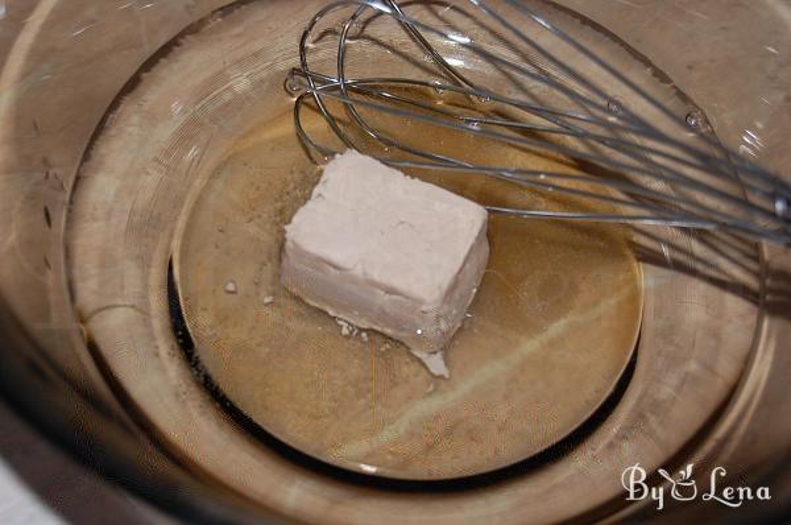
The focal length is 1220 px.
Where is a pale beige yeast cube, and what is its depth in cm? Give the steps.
Pixel: (388, 252)
Endpoints: (298, 213), (475, 292)
Span in the image = √((475 - 298)² + (292 - 213)²) = 194 px
Real span ≈ 4.2 cm
Distance from the camera = focal length · real span / span in the image = 1220 · 4.2 / 194 = 26.4 cm
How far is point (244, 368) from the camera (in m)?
0.28
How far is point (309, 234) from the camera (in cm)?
26.2
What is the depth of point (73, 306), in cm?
28.1
